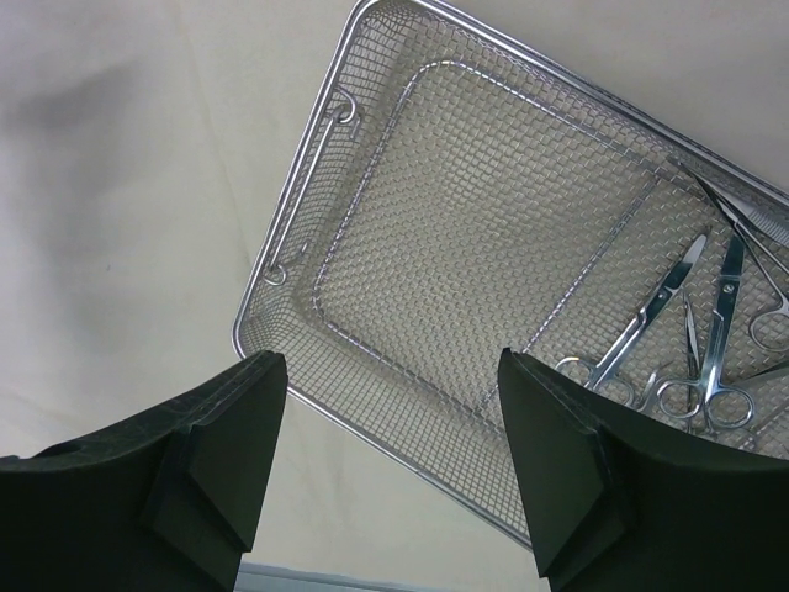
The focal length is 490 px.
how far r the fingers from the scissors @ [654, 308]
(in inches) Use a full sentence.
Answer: The distance from the fingertips to the scissors @ [654, 308] is 8.9 in.
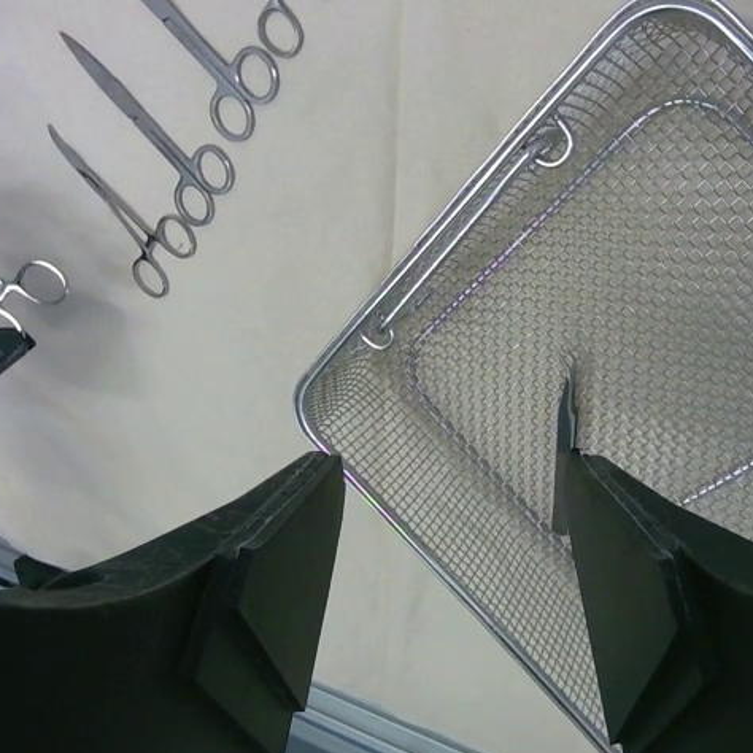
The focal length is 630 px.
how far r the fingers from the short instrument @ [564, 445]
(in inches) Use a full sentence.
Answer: The distance from the fingertips to the short instrument @ [564, 445] is 7.7 in.
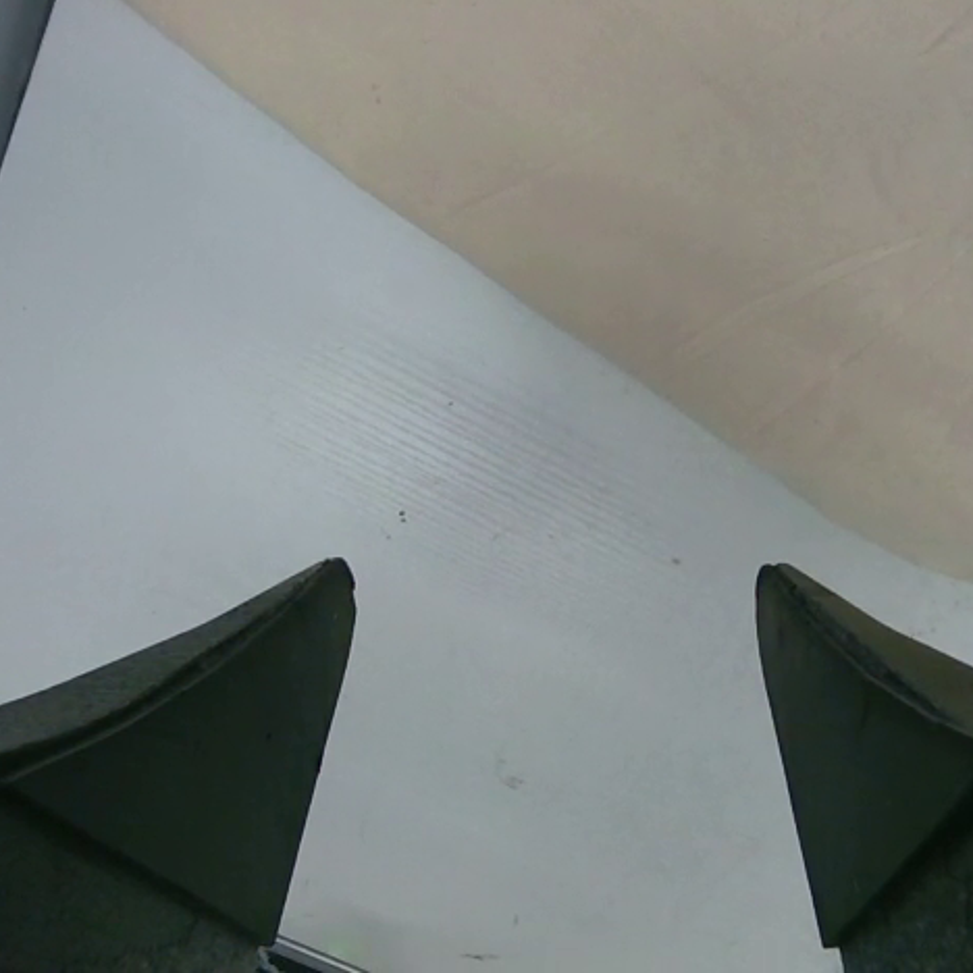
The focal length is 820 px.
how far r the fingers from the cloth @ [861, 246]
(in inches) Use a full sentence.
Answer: The distance from the fingertips to the cloth @ [861, 246] is 8.3 in.
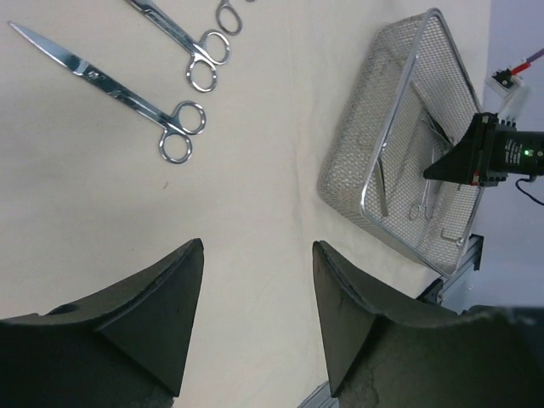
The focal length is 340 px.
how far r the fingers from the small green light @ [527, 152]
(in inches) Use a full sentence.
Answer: The distance from the fingertips to the small green light @ [527, 152] is 16.7 in.
